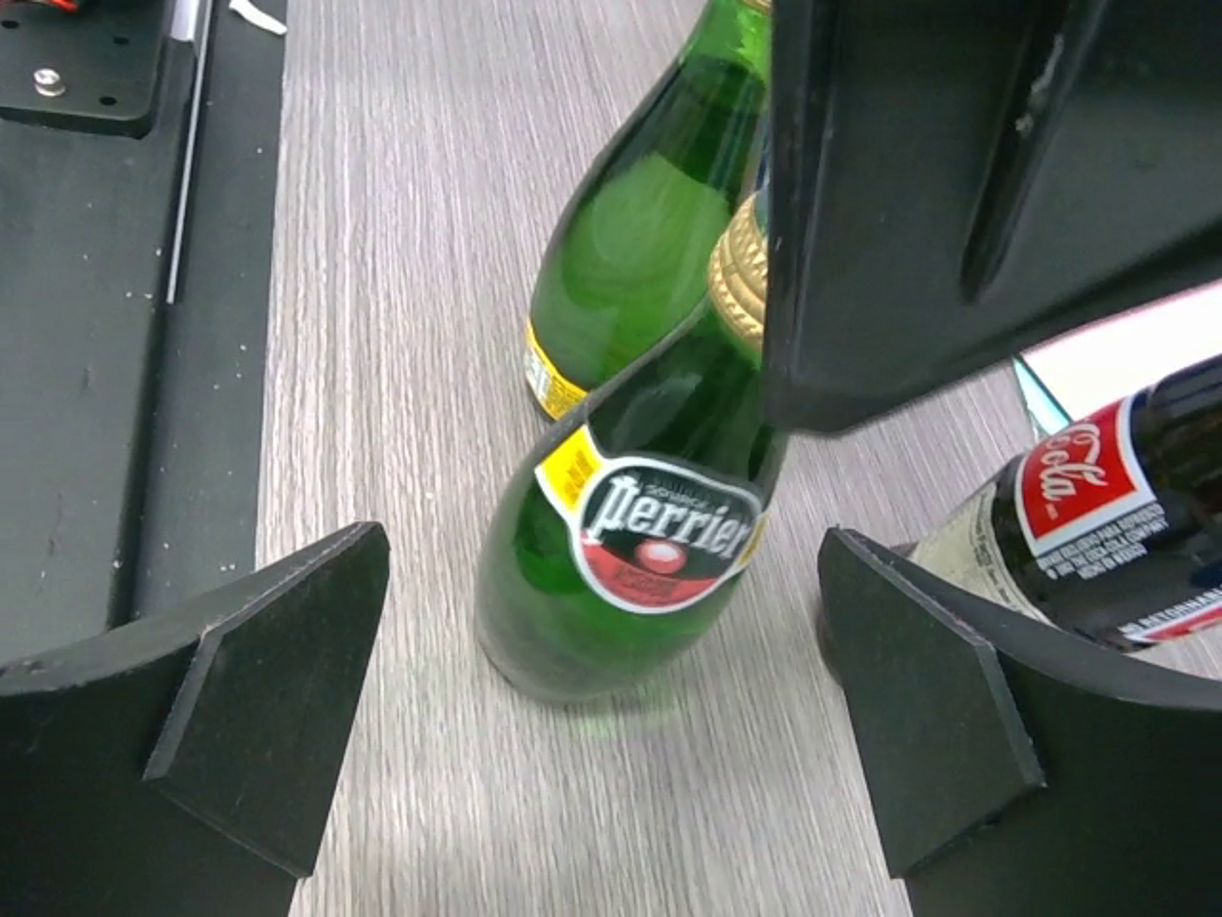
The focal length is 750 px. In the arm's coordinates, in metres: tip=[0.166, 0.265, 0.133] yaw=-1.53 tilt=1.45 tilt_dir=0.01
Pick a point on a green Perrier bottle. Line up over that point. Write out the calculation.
Green Perrier bottle: at (621, 543)
Going straight down, the gripper lands at: (599, 547)
Gap right in the image: about 0.005 m
Gap up in the image: about 0.003 m
Image right, in the arm's axes = (cos(yaw), sin(yaw)) = (cos(-1.53), sin(-1.53)) = (0.041, -0.999)
Image up, in the arm's axes = (-sin(yaw), cos(yaw)) = (0.999, 0.041)
Move = gap right * image right + gap up * image up = 0.005 * (0.041, -0.999) + 0.003 * (0.999, 0.041) = (0.003, -0.005) m
New position = tip + move = (0.166, 0.265) + (0.003, -0.005) = (0.169, 0.260) m
Distance to move = sqrt(0.003^2 + (-0.005)^2) = 0.006 m
Lined up to begin with (within 0.02 m)? 0.006 < 0.02, so yes
